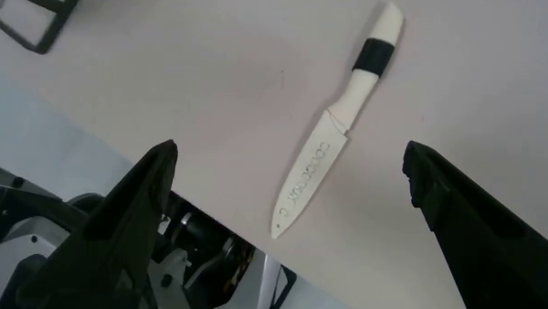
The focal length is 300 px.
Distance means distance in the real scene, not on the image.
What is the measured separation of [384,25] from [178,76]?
161 mm

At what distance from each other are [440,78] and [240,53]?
0.15 m

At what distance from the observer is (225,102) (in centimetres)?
23.8

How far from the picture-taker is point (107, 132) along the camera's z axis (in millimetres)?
262

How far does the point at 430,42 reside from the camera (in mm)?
208

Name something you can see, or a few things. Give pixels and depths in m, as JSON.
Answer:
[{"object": "knife", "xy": [341, 116], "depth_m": 0.220}]

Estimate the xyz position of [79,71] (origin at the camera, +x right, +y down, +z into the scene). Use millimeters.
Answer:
(-172, -73, 261)

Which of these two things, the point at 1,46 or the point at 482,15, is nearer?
the point at 482,15

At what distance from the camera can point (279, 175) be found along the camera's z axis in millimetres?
237

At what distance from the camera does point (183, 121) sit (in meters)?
0.25

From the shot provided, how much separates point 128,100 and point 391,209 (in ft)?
0.76

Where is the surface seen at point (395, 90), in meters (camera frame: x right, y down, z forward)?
(0.087, -0.046, 0.215)

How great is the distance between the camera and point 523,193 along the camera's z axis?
209 millimetres

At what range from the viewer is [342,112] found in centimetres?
21.9

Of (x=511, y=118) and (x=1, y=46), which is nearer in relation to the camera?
(x=511, y=118)

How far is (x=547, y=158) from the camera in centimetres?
20.4

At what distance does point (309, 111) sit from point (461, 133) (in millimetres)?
109
